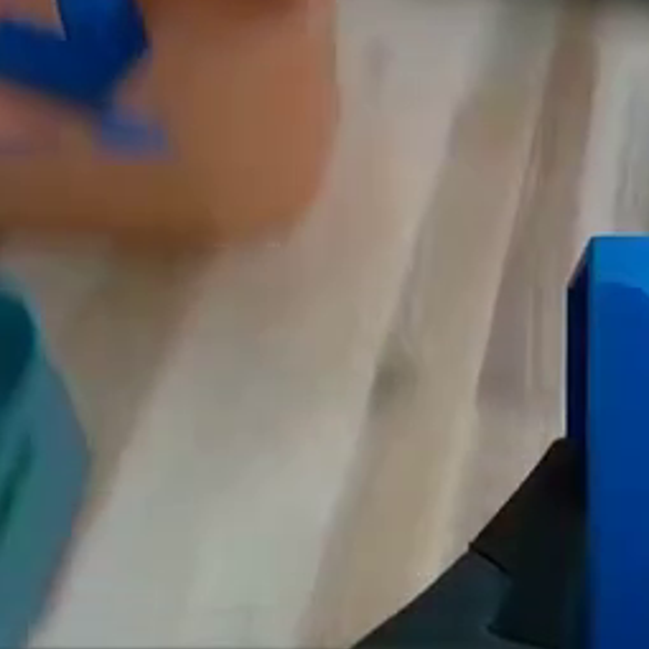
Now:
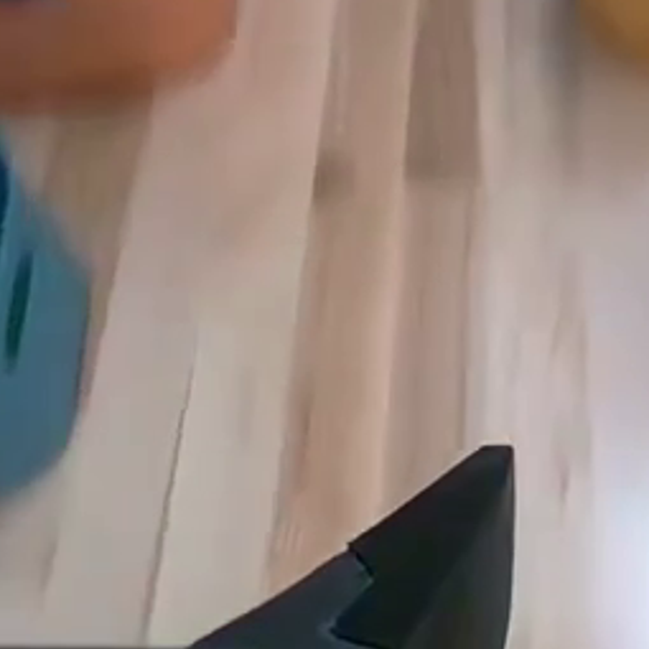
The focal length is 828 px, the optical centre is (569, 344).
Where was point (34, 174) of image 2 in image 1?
[63, 314]
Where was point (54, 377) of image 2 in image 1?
[21, 593]
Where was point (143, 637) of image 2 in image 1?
out of view
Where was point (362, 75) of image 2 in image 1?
[447, 273]
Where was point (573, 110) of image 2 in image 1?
out of view
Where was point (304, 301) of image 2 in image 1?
[335, 531]
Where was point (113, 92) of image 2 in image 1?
[171, 244]
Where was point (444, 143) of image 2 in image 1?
[524, 368]
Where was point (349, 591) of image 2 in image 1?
on the gripper
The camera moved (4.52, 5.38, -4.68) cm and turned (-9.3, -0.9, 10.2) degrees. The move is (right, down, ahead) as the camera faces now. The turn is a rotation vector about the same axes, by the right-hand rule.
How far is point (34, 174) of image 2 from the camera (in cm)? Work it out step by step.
Same point in image 1: (63, 314)
Lens distortion: too large to triangulate
Estimated depth: about 40.2 cm
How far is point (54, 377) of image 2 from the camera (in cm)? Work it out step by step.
Same point in image 1: (21, 593)
Lens distortion: too large to triangulate
Estimated depth: about 33.1 cm
